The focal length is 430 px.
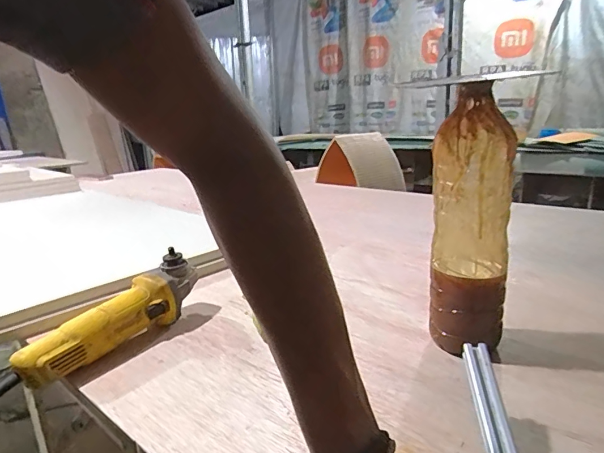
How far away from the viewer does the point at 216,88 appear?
266mm

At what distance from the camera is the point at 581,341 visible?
529 mm

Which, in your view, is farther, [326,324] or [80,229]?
[80,229]

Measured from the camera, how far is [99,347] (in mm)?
518

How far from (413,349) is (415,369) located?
1.90 inches

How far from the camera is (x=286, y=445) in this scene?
388 millimetres

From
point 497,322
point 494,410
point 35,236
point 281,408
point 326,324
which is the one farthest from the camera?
point 35,236

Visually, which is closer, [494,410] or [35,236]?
[494,410]

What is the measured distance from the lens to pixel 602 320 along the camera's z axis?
580 millimetres

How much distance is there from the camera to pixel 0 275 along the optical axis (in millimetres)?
1833

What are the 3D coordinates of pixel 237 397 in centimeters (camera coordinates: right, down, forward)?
(-6.9, 18.3, 45.7)

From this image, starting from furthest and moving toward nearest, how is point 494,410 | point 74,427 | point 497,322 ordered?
point 74,427 > point 497,322 > point 494,410

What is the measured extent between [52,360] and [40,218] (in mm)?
1665

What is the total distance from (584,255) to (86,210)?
6.206 ft

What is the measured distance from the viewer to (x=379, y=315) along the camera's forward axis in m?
0.628

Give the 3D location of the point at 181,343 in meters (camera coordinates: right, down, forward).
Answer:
(-0.161, 0.158, 0.574)

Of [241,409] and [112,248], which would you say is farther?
[112,248]

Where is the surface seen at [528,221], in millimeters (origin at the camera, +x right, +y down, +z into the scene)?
(574, -14, 1084)

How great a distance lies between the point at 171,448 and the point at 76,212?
180.3 centimetres

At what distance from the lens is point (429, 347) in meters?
0.541

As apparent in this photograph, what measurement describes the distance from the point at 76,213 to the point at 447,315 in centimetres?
186.4

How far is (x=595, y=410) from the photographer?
41.3 centimetres

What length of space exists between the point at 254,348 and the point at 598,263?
672 millimetres
